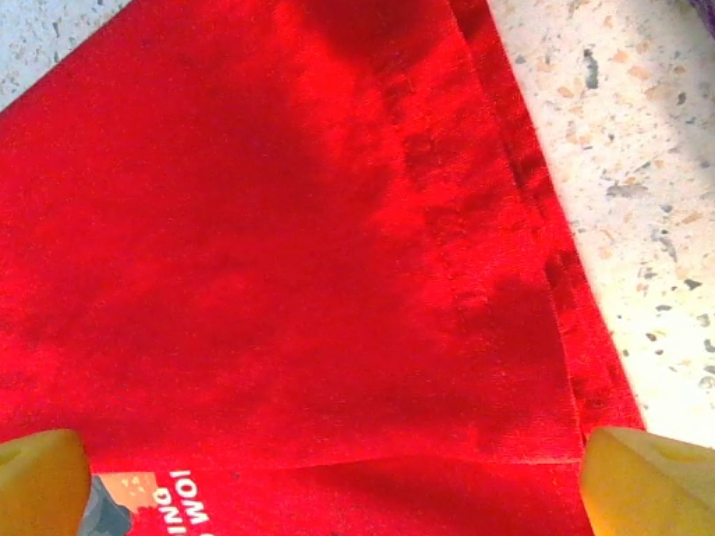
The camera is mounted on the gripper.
(1) Tell me if the spot at column 510, row 216 is farther away than the spot at column 110, row 354. Write 1 for yes and 0 for no.
Solution: 0
(2) From this vantage point, how far off is the spot at column 142, row 53?
Solution: In this image, the depth of the spot at column 142, row 53 is roughly 15.0 cm.
(3) Need the farther of the spot at column 85, row 492 and the spot at column 548, row 437 from the camera.
Solution: Depth comparison of the spot at column 85, row 492 and the spot at column 548, row 437: the farther is the spot at column 548, row 437.
(4) the depth at the spot at column 371, row 149?
Solution: The spot at column 371, row 149 lies at roughly 13.2 cm from the camera.
